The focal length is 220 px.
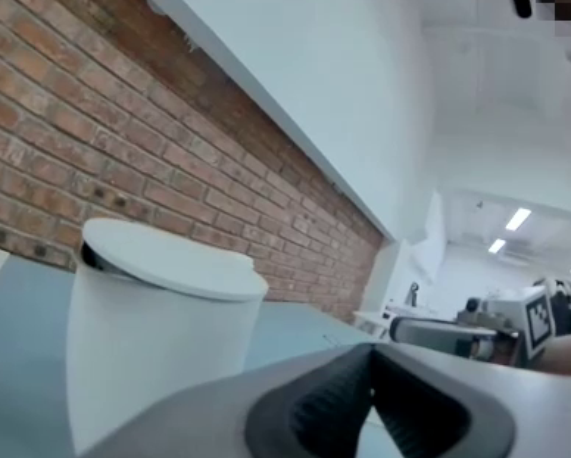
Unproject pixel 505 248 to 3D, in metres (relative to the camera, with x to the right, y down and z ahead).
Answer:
(4.926, 0.444, 3.390)

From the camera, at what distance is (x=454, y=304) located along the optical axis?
3.87 metres

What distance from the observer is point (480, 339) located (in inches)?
5.41

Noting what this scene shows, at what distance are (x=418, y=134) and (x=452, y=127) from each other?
69.7 centimetres

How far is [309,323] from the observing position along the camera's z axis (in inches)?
35.30

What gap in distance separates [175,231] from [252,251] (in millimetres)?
311

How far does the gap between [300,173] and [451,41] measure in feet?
5.99

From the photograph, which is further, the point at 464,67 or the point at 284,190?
the point at 464,67

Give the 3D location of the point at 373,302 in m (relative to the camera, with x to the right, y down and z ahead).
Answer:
(0.724, 0.646, 1.737)

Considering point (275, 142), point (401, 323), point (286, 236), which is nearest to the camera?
point (401, 323)

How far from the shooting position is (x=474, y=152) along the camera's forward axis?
159.0 cm

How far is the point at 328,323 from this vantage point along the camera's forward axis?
0.98 metres

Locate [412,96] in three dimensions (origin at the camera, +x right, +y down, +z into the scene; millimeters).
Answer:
(916, -1067, 1374)

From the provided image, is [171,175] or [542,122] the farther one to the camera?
[542,122]

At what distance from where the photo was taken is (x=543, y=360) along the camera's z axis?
0.11 m

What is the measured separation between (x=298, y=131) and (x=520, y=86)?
2.44m

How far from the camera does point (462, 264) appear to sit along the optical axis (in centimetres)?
400.1

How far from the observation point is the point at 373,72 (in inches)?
37.72

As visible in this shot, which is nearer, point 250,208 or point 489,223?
point 250,208

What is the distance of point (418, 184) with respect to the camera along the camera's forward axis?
5.928 ft

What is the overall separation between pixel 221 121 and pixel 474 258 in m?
5.63

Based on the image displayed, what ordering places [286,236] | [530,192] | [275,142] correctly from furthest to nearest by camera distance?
[530,192] > [286,236] > [275,142]

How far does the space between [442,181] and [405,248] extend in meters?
0.77
